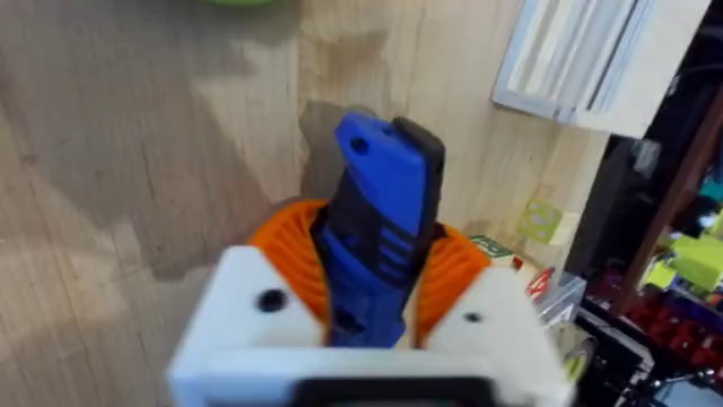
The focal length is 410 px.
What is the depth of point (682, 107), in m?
1.045
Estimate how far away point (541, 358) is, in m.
0.114
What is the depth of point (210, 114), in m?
0.156
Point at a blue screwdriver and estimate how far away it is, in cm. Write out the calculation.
Location: (379, 222)
Opposite edges: (314, 225), (432, 239)
Size in pixels = sqrt((432 - 314)^2 + (239 - 225)^2) = 119 px
True size: about 5.2 cm
Depth = focal length * true size / size in pixels = 410 * 5.2 / 119 = 17.9 cm
